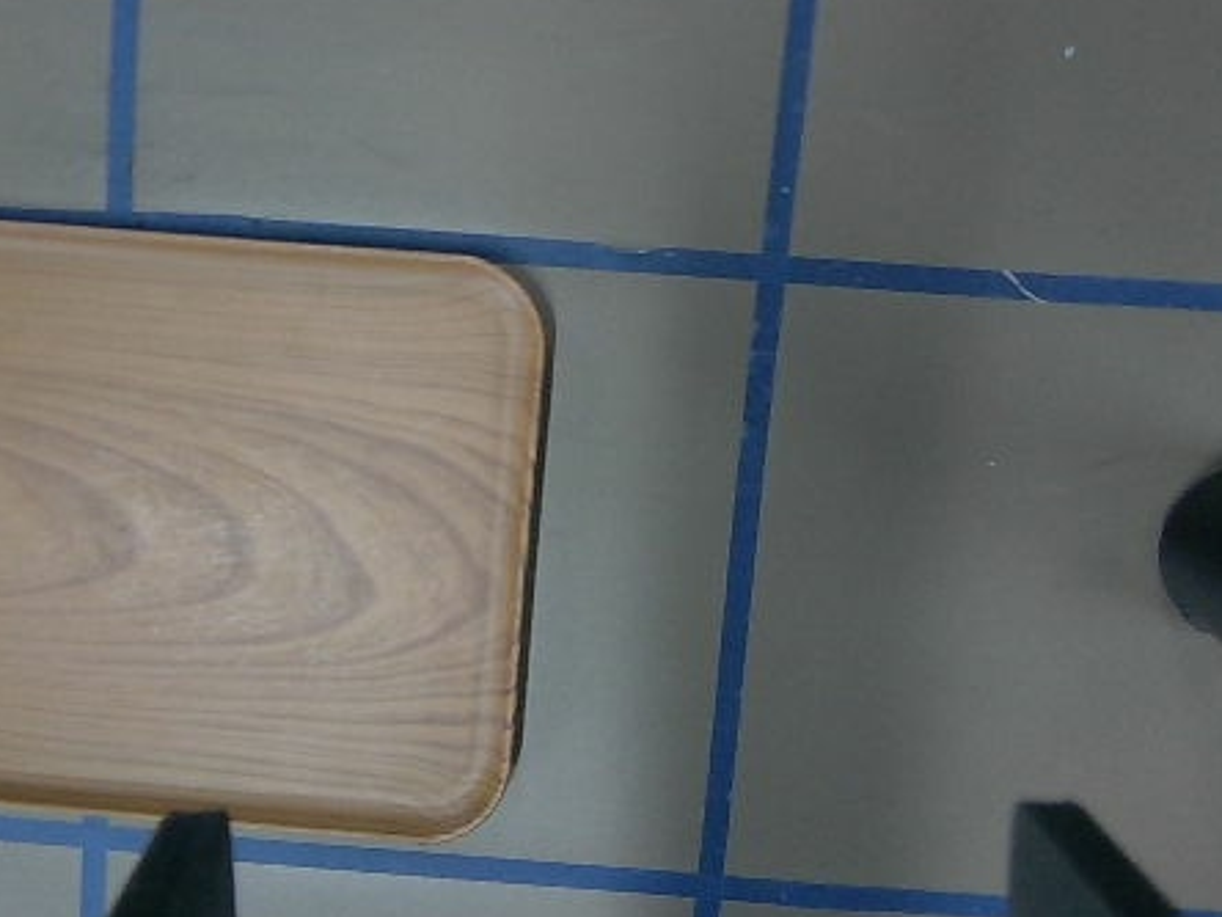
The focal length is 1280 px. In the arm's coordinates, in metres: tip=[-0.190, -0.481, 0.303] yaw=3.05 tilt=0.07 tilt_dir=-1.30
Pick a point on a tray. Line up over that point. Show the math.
Tray: at (141, 521)
Going straight down, the gripper lands at: (575, 494)
Error right in the image ≈ -0.162 m
Error up in the image ≈ -0.006 m
Image right, in the arm's axes = (cos(yaw), sin(yaw)) = (cos(3.05), sin(3.05)) = (-0.996, 0.091)
Image up, in the arm's axes = (-sin(yaw), cos(yaw)) = (-0.091, -0.996)
Move = error right × image right + error up × image up = -0.162 × (-0.996, 0.091) + (-0.006) × (-0.091, -0.996) = (0.162, -0.009) m
New position = tip + move = (-0.190, -0.481) + (0.162, -0.009) = (-0.028, -0.490) m
Length of the move = √(0.162² + (-0.009)²) = 0.162 m
Already lined up (within 0.02 m)? 0.162 ≥ 0.02, so no
